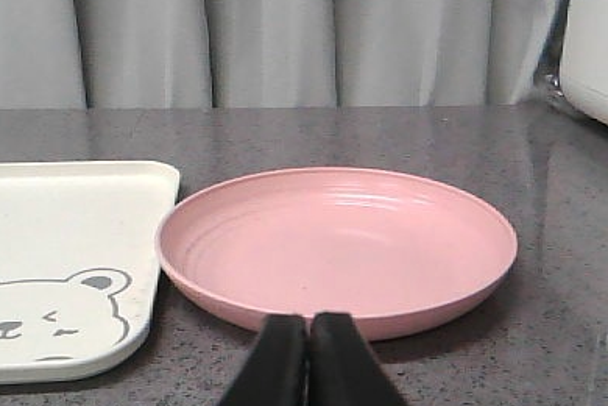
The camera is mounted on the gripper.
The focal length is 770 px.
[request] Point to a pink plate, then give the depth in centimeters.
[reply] [337, 247], 46 centimeters
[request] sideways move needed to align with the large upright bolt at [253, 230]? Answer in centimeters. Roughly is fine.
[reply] Not visible.
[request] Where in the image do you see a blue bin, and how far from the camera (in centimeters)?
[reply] Not in frame.
